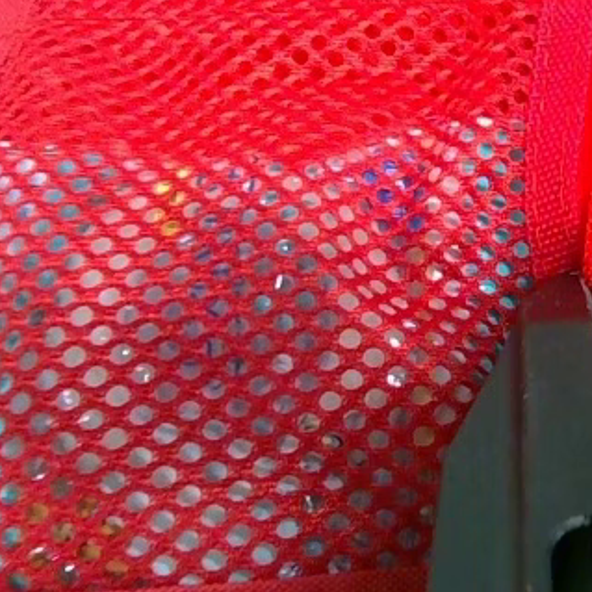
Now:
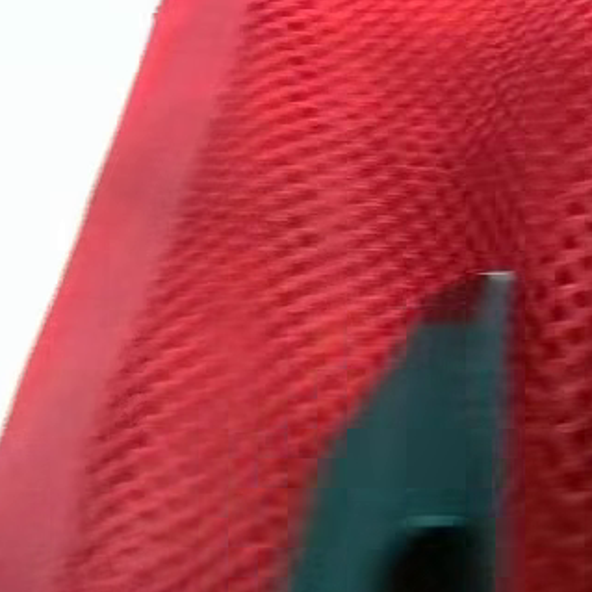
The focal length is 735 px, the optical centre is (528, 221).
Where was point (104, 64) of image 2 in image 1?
out of view
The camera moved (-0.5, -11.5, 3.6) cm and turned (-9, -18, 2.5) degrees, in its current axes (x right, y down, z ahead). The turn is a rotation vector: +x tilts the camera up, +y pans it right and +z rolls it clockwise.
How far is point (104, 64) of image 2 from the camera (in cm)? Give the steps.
Match in image 1: out of view, so can't triangulate
Depth by eye ≈ 18.2 cm
